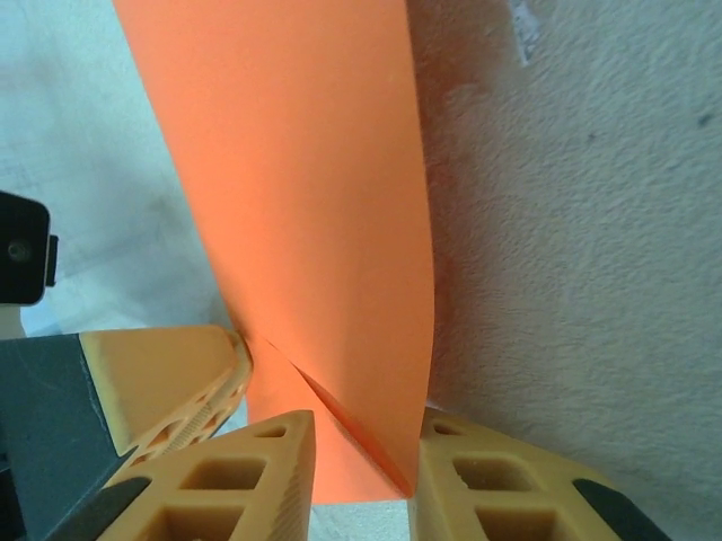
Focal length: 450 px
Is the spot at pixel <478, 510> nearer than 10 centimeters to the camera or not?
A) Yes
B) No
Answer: A)
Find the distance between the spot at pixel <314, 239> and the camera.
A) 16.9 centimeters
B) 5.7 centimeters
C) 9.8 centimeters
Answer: C)
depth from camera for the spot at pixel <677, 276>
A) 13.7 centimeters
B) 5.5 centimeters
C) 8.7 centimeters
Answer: B)
